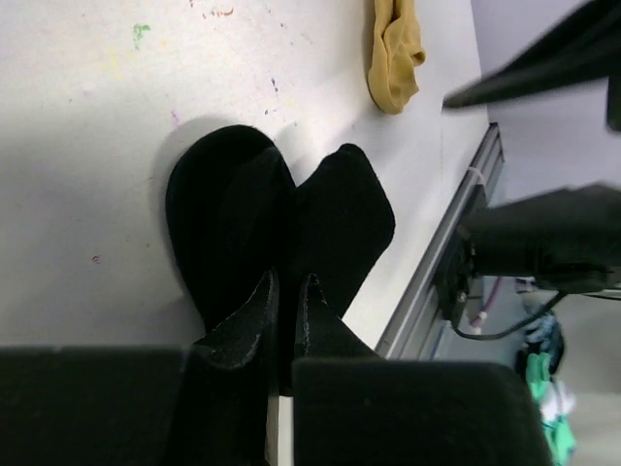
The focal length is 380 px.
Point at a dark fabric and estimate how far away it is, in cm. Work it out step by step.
Pixel: (231, 184)
Edge pixels: (173, 248), (290, 194)
Apparent size = √((290 - 173)² + (248 - 194)²) = 129 px
True size ≈ 4.7 cm
Distance from the camera = focal length · true size / apparent size = 380 · 4.7 / 129 = 13.8 cm
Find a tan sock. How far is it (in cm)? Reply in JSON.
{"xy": [398, 49], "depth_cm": 26.2}
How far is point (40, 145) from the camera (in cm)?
10.5
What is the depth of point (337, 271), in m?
0.152
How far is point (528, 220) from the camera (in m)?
0.166
